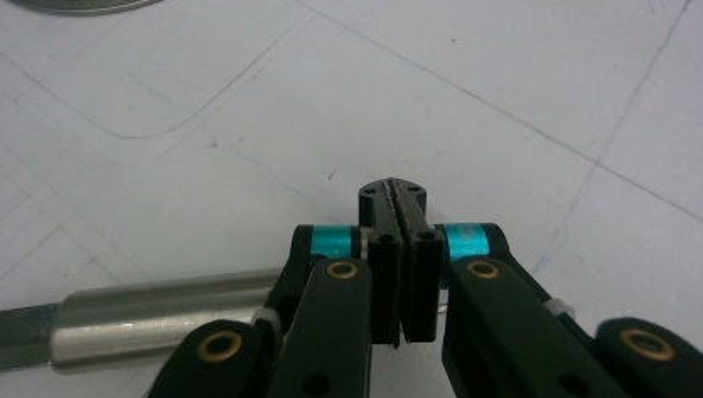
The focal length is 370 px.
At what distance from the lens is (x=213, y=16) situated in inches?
6.47

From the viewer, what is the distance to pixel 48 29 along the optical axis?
6.48 inches

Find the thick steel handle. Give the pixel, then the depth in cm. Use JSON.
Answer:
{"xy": [162, 319], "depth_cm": 9.9}

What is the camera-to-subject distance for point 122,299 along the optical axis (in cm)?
10.1

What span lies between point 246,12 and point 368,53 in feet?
0.198

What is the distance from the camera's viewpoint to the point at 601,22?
15.5 cm

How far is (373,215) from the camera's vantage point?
0.087 meters

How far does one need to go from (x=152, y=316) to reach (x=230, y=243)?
3.2 cm

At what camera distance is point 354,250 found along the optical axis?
0.265 ft

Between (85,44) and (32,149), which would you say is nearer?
(32,149)

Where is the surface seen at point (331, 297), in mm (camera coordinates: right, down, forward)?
(-3, 16, 61)

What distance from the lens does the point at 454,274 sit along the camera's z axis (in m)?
0.068

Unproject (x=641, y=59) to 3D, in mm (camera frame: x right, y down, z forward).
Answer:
(117, -56, 147)

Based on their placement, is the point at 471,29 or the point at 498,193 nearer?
the point at 498,193

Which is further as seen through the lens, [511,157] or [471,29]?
[471,29]

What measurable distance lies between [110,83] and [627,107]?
0.206 m

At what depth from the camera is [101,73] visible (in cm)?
15.3

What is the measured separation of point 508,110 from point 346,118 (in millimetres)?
62
